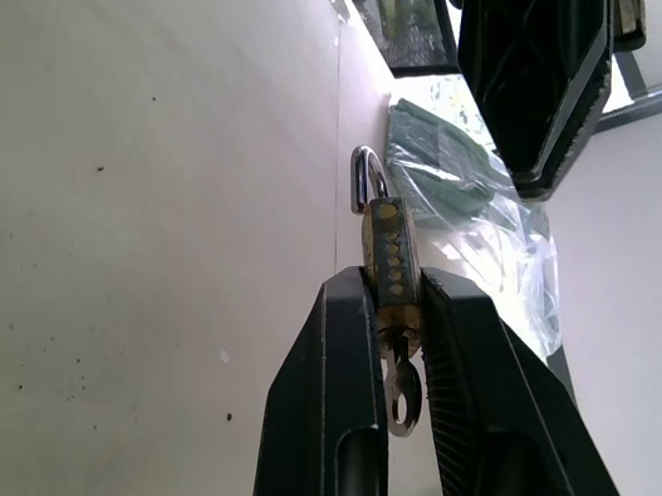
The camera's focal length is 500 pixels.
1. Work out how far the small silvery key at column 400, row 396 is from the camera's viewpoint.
Looking through the camera, the small silvery key at column 400, row 396 is about 8.4 cm away.
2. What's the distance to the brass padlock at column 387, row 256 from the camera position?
The range from the camera to the brass padlock at column 387, row 256 is 9.8 cm.
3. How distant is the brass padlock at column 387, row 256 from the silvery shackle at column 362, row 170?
distance from the silvery shackle at column 362, row 170 to the brass padlock at column 387, row 256 is roughly 3.1 cm
